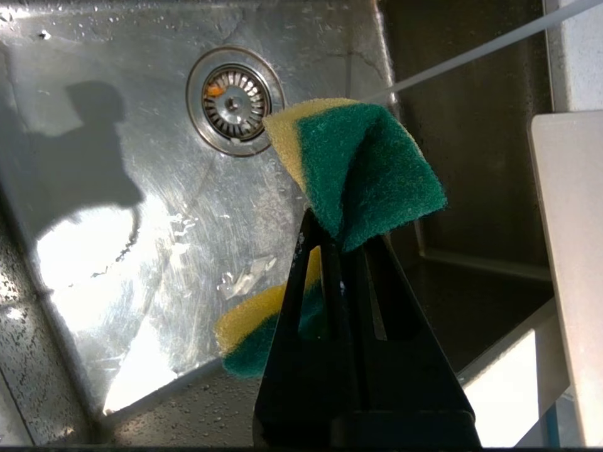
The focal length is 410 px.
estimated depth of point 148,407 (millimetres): 402
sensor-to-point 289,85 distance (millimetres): 495
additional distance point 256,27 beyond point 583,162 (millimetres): 106
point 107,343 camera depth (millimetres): 386
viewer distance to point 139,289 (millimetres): 403
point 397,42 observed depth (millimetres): 553
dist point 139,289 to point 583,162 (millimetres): 430
